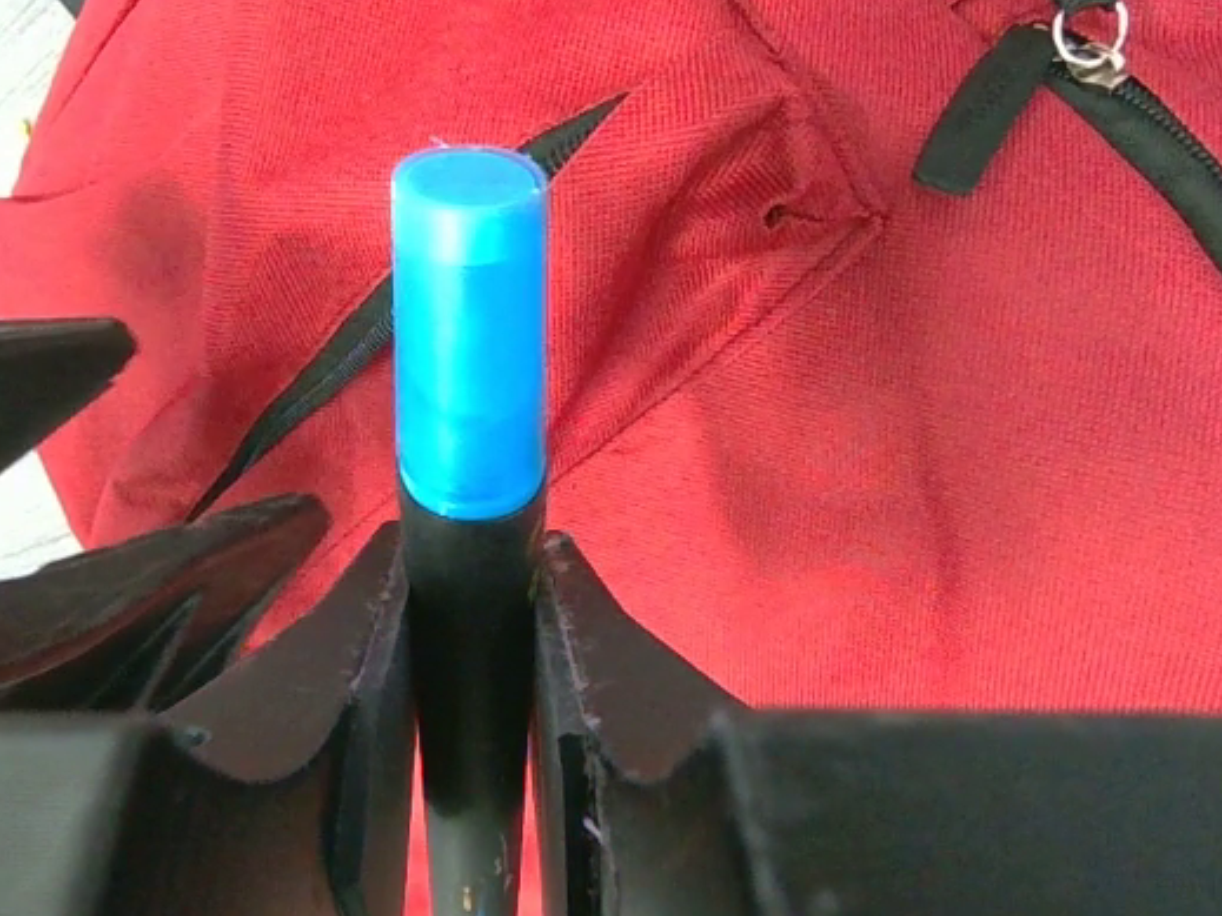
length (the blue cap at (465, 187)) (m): 0.036
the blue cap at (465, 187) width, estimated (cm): 1.4
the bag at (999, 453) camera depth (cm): 17.6
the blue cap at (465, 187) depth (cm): 9.2
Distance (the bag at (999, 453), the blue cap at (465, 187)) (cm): 12.7
